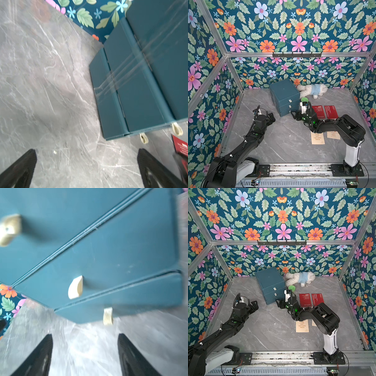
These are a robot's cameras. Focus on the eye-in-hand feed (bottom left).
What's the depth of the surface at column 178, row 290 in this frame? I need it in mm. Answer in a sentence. From the viewpoint of this photo, the surface at column 178, row 290 is 132 mm away.
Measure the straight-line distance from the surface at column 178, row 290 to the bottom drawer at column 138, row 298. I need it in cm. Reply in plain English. Straight-line distance, the surface at column 178, row 290 to the bottom drawer at column 138, row 298: 4.1 cm.
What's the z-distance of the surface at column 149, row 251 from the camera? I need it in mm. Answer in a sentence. Looking through the camera, the surface at column 149, row 251 is about 91 mm away.
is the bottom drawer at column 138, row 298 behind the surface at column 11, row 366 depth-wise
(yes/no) no
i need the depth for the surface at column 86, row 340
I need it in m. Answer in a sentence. Looking through the camera, the surface at column 86, row 340 is about 0.203 m away.
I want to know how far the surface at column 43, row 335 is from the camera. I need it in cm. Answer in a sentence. The surface at column 43, row 335 lies at roughly 27.2 cm from the camera.
